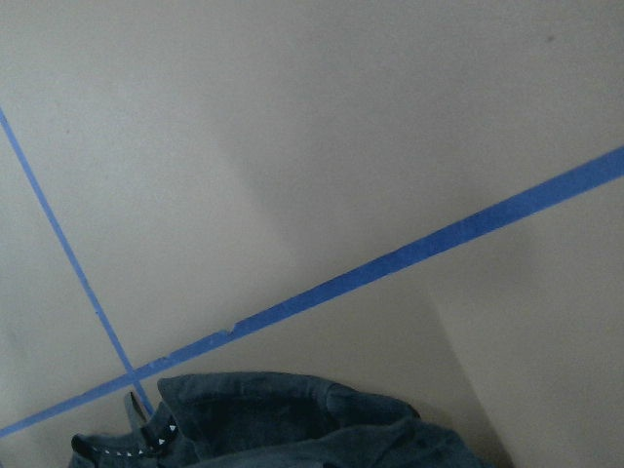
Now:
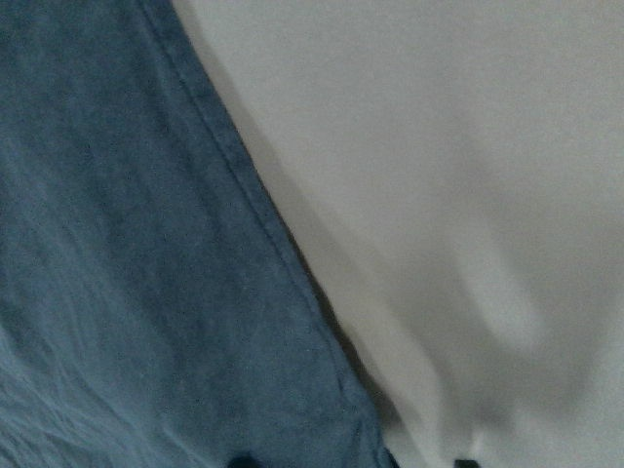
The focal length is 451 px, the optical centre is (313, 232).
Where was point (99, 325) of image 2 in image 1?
out of view
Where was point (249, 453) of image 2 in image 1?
out of view
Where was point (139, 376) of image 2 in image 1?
out of view
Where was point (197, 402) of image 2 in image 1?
out of view
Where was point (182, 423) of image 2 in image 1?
out of view
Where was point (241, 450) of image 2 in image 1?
out of view
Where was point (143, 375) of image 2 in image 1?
out of view
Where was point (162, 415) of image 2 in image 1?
out of view
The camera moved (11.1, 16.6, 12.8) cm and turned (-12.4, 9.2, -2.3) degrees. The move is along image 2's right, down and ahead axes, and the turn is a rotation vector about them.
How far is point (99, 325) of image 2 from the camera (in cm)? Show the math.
In image 1: out of view, so can't triangulate
Estimated depth ≈ 16.8 cm
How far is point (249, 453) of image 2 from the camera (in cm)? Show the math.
In image 1: out of view, so can't triangulate
Estimated depth ≈ 16.7 cm
